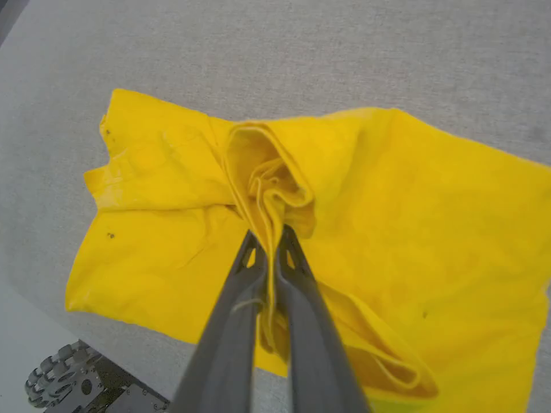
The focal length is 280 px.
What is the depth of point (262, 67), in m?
0.24
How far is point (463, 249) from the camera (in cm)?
15.0
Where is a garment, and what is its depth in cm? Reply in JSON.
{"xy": [438, 229], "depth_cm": 15.4}
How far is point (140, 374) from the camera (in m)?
0.23
